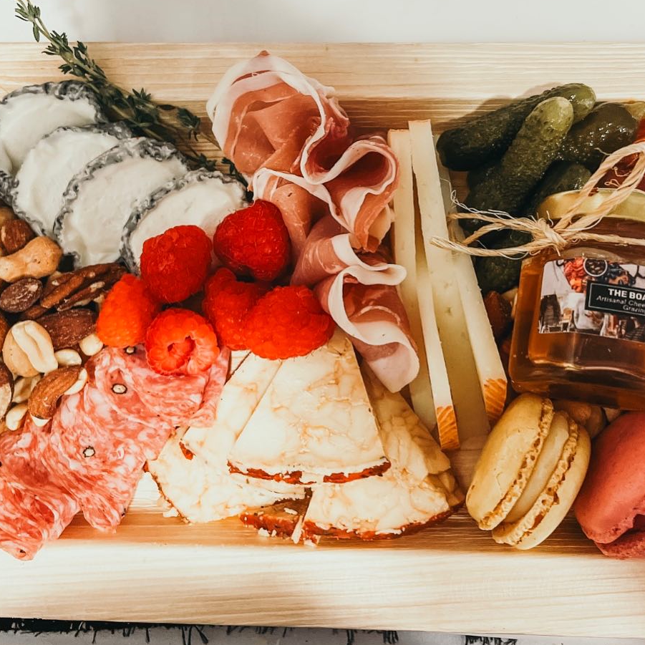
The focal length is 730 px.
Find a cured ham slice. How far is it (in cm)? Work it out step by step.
Position in the image: (321, 200)
Edges: (251, 60), (412, 377)
Span in the image = √((412 − 251)² + (377 − 60)²) = 356 px
True span ≈ 11.3 cm
Depth = focal length × true span / span in the image = 730 × 11.3 / 356 = 23.2 cm
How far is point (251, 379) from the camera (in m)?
0.233
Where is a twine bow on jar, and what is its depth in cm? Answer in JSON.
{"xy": [570, 219], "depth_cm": 21.4}
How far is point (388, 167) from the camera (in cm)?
22.7
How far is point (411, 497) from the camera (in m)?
0.230
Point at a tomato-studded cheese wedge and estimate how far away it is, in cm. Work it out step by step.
Position in the image: (393, 489)
Edges: (341, 537), (428, 432)
Span in the image = √((428 − 341)² + (537 − 432)²) = 136 px
True span ≈ 4.3 cm
Depth = focal length × true span / span in the image = 730 × 4.3 / 136 = 23.1 cm
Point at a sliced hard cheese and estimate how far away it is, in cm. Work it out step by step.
Position in the image: (447, 302)
Edges: (416, 122), (469, 479)
Span in the image = √((469 − 416)² + (479 − 122)²) = 361 px
True span ≈ 11.9 cm
Depth = focal length × true span / span in the image = 730 × 11.9 / 361 = 24.1 cm
